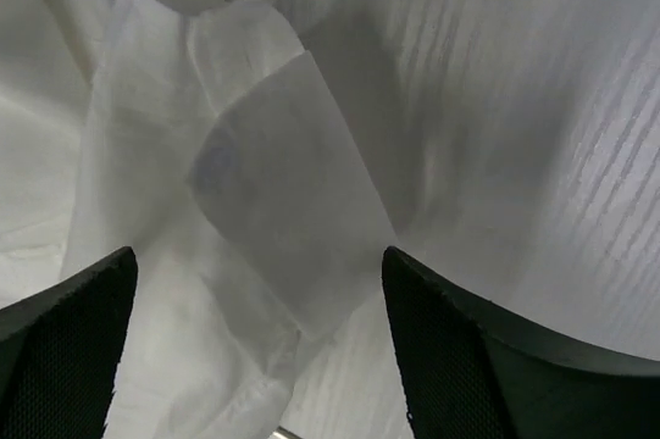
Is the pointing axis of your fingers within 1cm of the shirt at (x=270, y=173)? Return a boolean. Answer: false
